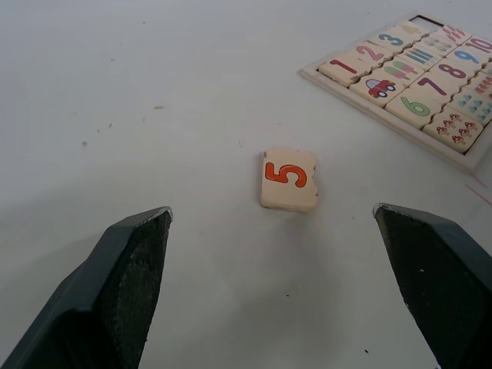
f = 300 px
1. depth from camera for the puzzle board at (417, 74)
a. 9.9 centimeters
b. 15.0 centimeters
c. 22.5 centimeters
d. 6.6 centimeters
c
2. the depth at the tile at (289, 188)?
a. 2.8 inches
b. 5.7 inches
b
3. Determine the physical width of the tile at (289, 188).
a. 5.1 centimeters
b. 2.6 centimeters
b
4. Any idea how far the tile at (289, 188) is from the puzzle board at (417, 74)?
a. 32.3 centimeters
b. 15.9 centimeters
b
